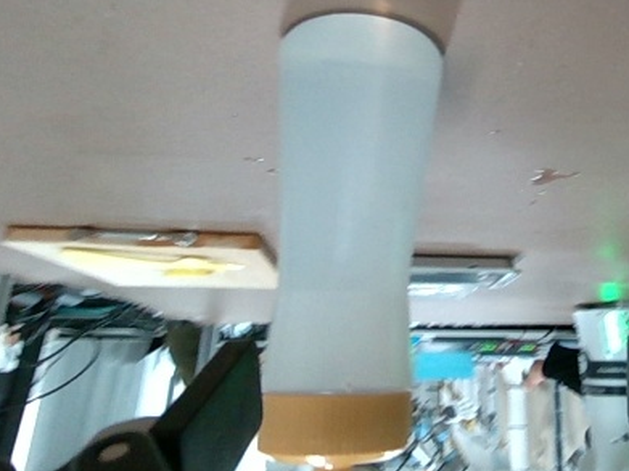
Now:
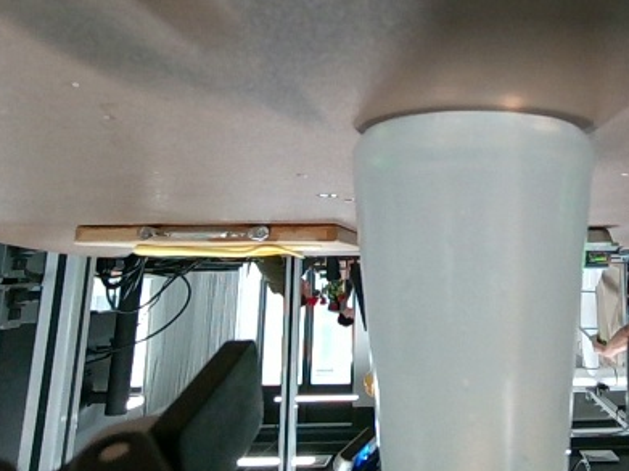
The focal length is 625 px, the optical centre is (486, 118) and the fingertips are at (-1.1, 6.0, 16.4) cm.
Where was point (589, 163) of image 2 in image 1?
[439, 81]
